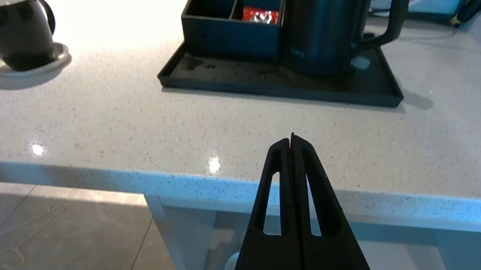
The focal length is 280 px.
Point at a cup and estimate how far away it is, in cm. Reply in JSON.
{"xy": [21, 29], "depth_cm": 38.9}
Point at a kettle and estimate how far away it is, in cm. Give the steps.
Pixel: (323, 41)
Edge pixels: (281, 37), (397, 37)
Apparent size = 397 - 281 = 116 px
Real size ≈ 16.9 cm
Depth = focal length · real size / apparent size = 280 · 16.9 / 116 = 40.8 cm
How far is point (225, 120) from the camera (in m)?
0.352
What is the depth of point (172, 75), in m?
0.412
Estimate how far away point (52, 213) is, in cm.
117.2
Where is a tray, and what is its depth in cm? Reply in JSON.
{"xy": [366, 86], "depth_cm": 40.5}
